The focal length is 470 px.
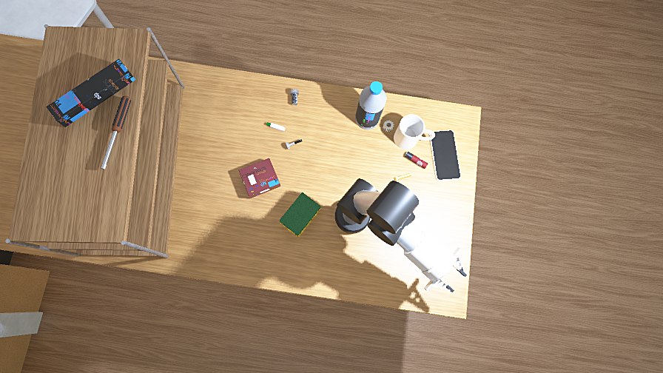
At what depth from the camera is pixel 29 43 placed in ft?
4.382

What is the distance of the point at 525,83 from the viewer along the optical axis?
2.227 meters

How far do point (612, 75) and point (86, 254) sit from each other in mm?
2364

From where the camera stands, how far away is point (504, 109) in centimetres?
219.0

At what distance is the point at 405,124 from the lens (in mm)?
1291

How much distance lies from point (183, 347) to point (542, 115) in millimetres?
1892

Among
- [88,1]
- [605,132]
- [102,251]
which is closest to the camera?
[102,251]

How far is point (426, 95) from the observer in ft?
7.192

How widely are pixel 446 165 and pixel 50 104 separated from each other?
0.960m

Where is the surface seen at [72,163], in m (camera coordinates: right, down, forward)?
(-0.534, -0.046, 0.960)

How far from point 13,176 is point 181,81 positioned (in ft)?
1.666

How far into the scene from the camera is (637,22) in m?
2.334

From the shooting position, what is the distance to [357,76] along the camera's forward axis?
2.200m

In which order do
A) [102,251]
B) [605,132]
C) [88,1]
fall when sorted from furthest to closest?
[605,132] → [88,1] → [102,251]

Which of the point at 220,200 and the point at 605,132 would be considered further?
the point at 605,132

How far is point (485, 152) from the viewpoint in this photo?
84.04 inches

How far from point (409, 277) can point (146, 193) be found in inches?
27.01

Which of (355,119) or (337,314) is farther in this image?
(337,314)

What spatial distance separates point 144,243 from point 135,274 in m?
0.991

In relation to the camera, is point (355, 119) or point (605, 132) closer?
point (355, 119)

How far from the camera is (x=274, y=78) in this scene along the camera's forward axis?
1340mm

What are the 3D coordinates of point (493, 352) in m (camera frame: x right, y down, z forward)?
(0.668, 0.686, 1.925)

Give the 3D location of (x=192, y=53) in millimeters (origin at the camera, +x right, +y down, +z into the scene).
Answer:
(-653, -625, 2194)
